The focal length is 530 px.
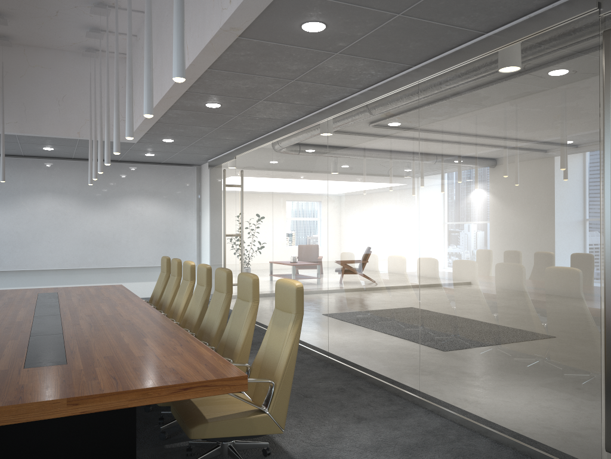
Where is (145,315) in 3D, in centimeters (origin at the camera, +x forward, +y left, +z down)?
(572, 173, 93)

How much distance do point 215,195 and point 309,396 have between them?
7281 mm

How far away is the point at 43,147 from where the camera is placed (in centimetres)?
1064

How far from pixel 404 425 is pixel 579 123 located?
9.82 feet

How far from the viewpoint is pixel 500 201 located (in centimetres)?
449

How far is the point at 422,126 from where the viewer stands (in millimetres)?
5425

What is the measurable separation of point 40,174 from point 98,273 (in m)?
2.58

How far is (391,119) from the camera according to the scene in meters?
5.92

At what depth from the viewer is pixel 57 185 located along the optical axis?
11972 millimetres

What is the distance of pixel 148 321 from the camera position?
5.38 meters

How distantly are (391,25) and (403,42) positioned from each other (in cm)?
42

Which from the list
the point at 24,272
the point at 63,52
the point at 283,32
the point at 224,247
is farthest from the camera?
the point at 24,272

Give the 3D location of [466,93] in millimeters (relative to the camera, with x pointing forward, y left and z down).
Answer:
(4852, -1480, -1245)

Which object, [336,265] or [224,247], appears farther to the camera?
[224,247]

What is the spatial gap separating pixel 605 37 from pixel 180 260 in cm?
603

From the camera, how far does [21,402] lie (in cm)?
281

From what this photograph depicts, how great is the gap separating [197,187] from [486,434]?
1036 centimetres

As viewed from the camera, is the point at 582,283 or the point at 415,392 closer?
the point at 582,283

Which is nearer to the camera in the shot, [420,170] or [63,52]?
[420,170]

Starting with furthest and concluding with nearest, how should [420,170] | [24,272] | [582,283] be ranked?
[24,272] > [420,170] > [582,283]

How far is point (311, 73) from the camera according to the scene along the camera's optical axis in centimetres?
570

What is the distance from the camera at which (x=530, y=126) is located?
13.8 ft

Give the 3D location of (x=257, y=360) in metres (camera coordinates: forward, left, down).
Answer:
(4.48, 0.41, 1.11)
